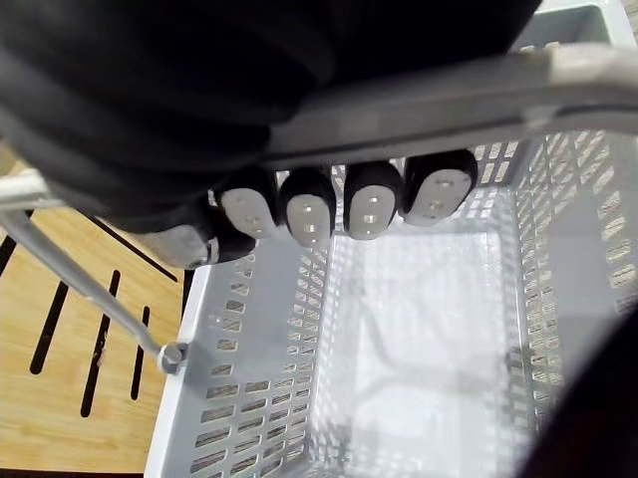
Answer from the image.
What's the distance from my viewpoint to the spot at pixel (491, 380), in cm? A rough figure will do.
28 centimeters
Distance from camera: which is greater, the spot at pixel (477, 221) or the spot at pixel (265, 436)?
the spot at pixel (477, 221)
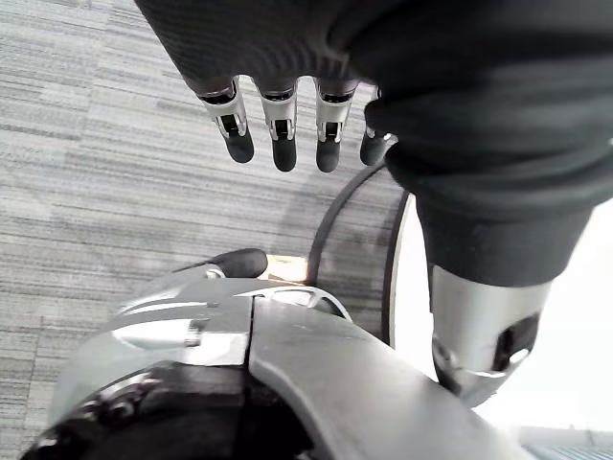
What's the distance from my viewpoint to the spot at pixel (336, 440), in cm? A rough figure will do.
7 centimeters
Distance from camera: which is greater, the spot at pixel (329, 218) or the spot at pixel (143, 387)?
the spot at pixel (329, 218)
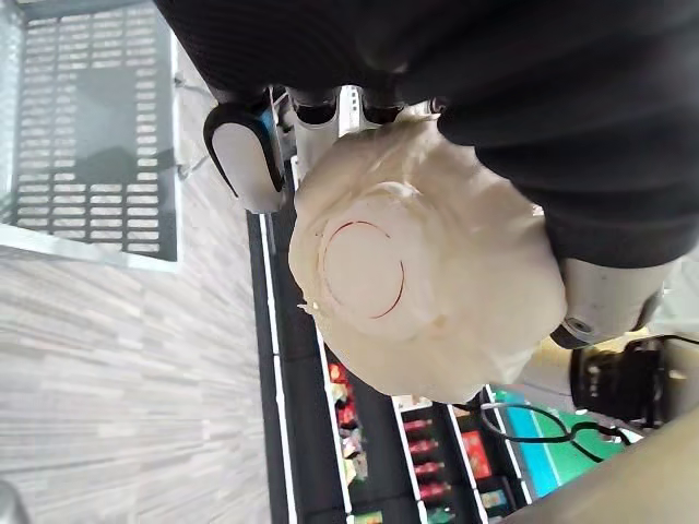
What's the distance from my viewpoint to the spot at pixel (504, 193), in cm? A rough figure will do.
9 centimeters
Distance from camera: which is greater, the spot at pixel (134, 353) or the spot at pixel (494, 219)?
the spot at pixel (134, 353)
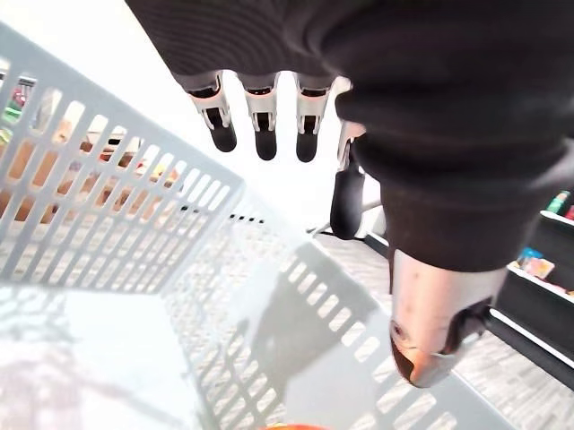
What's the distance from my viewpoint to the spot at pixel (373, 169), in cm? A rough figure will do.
8 centimeters
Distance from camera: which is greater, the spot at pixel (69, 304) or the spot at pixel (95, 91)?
the spot at pixel (69, 304)
